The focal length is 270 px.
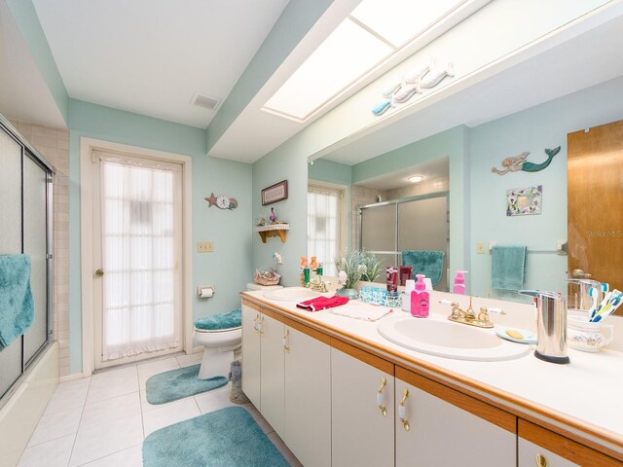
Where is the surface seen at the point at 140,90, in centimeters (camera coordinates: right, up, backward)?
(-138, 115, -221)

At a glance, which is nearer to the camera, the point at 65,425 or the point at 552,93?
the point at 552,93

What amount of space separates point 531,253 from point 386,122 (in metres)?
0.93

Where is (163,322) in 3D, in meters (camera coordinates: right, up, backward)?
(-1.49, -0.90, -2.76)

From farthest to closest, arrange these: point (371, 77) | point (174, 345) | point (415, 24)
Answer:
point (174, 345)
point (371, 77)
point (415, 24)

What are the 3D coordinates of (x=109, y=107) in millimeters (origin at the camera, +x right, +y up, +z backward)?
(-1812, 1131, -2457)

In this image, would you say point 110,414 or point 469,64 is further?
point 110,414

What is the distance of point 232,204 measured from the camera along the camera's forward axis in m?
3.05

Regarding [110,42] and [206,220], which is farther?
[206,220]

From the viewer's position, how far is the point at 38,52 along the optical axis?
1505mm

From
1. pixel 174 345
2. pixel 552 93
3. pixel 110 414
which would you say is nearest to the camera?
pixel 552 93

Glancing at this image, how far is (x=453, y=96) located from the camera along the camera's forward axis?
4.02 ft

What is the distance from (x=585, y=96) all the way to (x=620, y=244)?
1.62 feet

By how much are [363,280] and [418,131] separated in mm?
938

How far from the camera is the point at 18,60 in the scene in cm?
144

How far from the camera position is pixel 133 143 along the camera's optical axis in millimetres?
2566

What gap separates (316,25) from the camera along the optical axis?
1220 mm

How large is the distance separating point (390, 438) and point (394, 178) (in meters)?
1.20

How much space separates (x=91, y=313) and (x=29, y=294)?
0.93 metres

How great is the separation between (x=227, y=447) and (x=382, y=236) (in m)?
1.49

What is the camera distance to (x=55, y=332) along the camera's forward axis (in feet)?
7.37

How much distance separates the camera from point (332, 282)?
6.65 ft

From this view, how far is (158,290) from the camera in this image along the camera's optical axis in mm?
2740
